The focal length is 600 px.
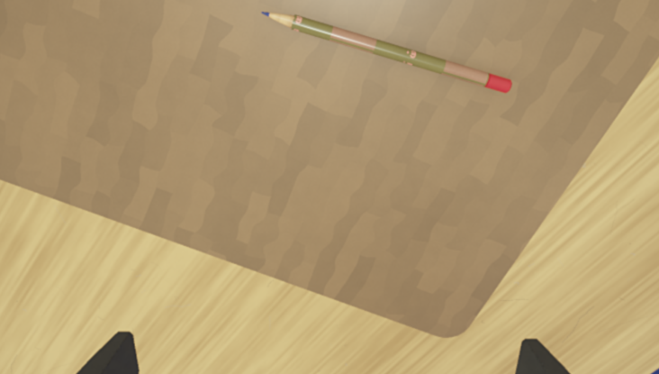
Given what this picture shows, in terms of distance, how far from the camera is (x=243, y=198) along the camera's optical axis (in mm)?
362

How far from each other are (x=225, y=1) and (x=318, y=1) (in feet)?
0.157

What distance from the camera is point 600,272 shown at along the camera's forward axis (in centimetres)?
38.0

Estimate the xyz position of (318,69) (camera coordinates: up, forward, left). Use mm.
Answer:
(63, 323, 6)

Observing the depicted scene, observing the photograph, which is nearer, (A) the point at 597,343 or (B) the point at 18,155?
(B) the point at 18,155

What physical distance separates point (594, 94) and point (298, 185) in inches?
6.78

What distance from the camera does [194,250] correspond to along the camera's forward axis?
38.1 centimetres

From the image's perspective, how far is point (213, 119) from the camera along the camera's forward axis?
1.110ft

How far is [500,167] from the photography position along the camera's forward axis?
347 mm

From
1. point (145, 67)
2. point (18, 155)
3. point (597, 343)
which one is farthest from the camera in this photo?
point (597, 343)

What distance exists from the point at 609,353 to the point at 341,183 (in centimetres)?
22.5

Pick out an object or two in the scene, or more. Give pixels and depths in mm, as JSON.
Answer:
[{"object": "pen", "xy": [392, 51], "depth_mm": 310}]

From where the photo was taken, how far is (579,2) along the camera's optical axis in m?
0.303

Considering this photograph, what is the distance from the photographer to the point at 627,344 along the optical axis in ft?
1.337

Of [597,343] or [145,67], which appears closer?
[145,67]

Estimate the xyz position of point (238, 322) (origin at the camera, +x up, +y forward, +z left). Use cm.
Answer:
(-9.2, 40.8, 6.3)

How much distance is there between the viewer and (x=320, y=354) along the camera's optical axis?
0.420 m

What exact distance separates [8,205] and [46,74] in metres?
0.095
